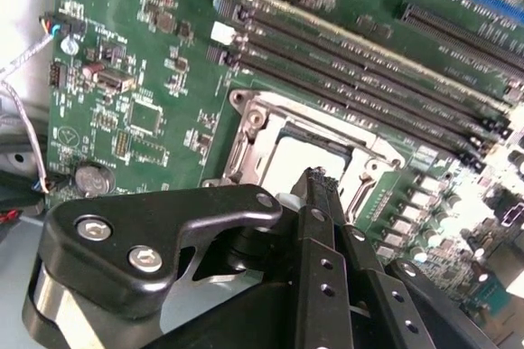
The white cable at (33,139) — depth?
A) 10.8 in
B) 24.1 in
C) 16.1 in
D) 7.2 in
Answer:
D) 7.2 in
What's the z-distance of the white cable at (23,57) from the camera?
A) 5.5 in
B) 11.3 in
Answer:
A) 5.5 in
